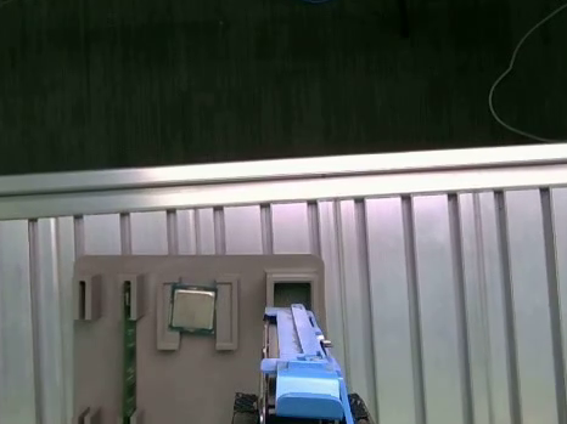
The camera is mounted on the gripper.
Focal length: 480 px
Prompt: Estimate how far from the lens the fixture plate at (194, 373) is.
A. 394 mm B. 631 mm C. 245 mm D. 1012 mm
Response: A

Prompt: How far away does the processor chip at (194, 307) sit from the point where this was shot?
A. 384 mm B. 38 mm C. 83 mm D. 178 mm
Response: A

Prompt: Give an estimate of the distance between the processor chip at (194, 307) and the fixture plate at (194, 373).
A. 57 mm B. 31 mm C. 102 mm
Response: A

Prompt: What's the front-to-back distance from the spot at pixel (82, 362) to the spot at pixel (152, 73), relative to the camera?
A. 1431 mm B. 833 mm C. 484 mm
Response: B

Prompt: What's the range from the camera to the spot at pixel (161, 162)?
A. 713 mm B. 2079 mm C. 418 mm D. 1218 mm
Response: D

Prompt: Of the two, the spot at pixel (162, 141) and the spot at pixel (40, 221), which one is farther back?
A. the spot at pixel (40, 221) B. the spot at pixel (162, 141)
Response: B

